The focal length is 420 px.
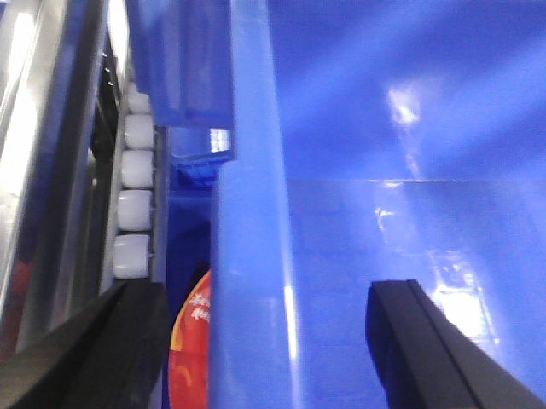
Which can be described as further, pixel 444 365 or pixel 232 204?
pixel 232 204

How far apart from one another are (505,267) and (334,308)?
14.1cm

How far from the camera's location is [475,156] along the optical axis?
328 mm

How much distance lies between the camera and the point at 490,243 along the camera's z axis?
333mm

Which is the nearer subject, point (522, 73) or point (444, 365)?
point (444, 365)

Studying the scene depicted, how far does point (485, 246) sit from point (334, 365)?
6.10 inches

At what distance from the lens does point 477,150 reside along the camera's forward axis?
1.053 feet

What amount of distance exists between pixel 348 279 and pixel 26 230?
225 mm

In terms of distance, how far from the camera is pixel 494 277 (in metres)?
0.320

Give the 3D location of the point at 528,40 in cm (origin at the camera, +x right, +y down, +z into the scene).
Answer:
(14.7, -8.0, 23.1)

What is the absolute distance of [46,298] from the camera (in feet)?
0.990

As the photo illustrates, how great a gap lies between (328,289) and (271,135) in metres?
0.177

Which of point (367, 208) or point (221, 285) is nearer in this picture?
point (221, 285)

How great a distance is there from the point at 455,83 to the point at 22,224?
29.0cm

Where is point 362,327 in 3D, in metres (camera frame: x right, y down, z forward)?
(0.070, 0.098, 0.293)

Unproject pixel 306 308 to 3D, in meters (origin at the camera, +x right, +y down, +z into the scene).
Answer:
(0.032, 0.085, 0.294)

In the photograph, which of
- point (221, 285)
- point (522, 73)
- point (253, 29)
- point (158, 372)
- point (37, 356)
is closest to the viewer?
point (37, 356)

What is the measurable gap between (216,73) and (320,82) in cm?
8.4

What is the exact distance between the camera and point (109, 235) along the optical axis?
314 mm

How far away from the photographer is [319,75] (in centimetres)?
24.8

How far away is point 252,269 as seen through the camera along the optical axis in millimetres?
131

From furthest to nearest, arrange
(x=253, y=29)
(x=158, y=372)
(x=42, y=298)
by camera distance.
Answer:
(x=42, y=298), (x=253, y=29), (x=158, y=372)

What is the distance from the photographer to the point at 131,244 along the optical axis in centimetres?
30.7
